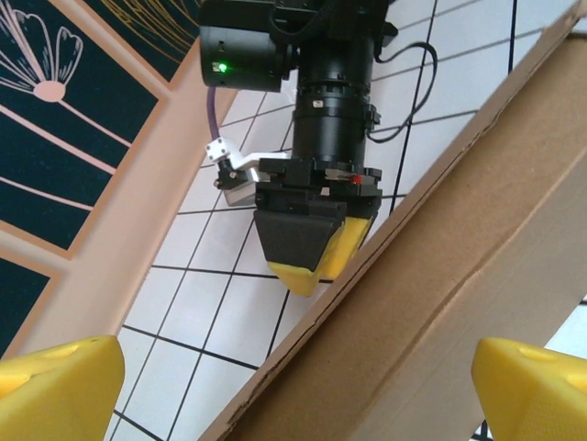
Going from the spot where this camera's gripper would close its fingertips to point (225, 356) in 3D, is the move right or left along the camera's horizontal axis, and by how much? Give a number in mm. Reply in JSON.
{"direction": "left", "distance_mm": 75}

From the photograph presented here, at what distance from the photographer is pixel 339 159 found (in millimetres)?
257

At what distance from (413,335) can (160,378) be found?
396 millimetres

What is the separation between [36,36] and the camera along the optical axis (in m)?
0.514

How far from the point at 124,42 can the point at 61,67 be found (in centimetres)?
12.1

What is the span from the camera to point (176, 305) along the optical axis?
1.641 feet

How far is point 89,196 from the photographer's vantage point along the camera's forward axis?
56.1cm

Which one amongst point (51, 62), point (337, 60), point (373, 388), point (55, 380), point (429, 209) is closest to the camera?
point (55, 380)

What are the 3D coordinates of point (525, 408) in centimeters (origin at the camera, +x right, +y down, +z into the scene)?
(4.9, 3.9, 7.5)

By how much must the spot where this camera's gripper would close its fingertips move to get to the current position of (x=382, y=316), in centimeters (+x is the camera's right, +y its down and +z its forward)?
(3.6, 0.5, 5.7)

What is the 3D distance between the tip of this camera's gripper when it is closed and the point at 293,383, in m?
0.071

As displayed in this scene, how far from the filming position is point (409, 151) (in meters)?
0.401

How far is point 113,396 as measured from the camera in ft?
0.298

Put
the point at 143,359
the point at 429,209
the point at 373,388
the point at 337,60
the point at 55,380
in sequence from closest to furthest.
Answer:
the point at 55,380
the point at 373,388
the point at 429,209
the point at 337,60
the point at 143,359

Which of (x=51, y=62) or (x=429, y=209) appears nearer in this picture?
(x=429, y=209)

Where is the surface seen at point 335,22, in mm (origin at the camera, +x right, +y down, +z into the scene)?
(26, -121, 218)

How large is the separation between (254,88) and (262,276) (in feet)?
0.754

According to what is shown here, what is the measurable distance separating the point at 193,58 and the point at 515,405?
0.779m

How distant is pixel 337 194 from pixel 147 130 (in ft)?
1.631

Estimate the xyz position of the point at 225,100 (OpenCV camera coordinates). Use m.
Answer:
(-0.140, -0.256, 0.762)

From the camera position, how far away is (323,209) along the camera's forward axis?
0.238 metres

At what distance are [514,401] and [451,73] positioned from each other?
42.9cm

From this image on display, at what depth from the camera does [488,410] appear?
0.089 m

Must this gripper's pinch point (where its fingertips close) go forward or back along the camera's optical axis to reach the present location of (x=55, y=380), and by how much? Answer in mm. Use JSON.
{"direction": "back", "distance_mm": 24}

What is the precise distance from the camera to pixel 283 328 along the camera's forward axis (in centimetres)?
37.5

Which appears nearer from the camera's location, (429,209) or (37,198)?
(429,209)

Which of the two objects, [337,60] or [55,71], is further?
[55,71]
